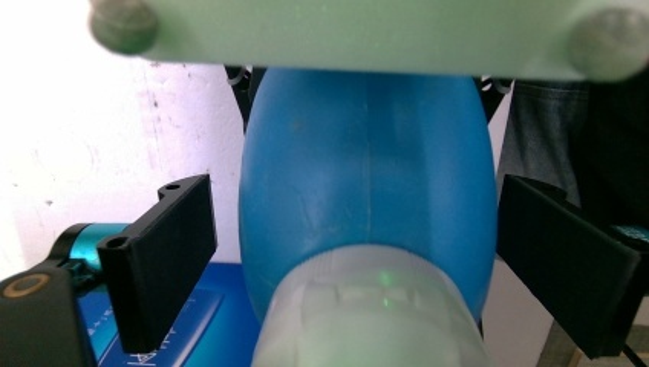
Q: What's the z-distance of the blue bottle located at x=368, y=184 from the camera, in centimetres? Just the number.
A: 6.5
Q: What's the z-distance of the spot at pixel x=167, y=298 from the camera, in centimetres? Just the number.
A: 8.0
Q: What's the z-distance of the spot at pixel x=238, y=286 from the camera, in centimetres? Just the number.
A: 29.2
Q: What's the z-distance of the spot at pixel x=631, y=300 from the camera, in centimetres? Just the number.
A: 6.7
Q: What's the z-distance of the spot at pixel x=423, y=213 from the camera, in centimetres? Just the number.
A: 6.5
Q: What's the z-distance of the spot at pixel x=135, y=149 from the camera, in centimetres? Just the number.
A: 29.0
